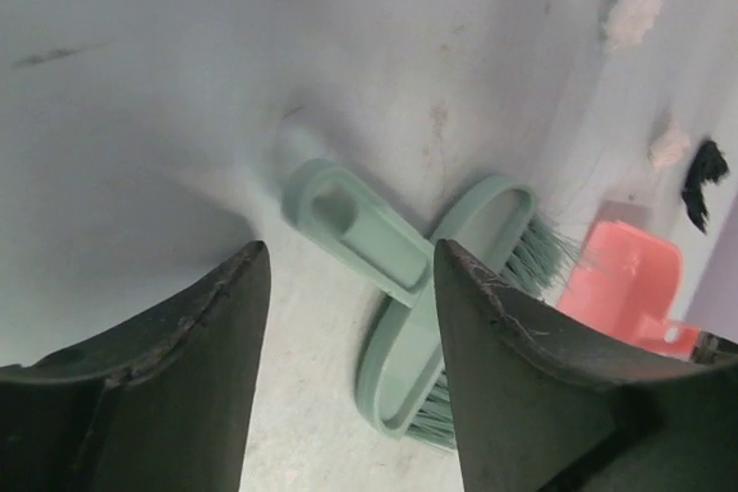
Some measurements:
Is the pink dustpan at pixel x=627, y=274 left or right of the gripper, and by how much?

Right by 0.205 meters.

What's the remaining forward stroke to the pink dustpan at pixel x=627, y=274?

About 0.124 meters.

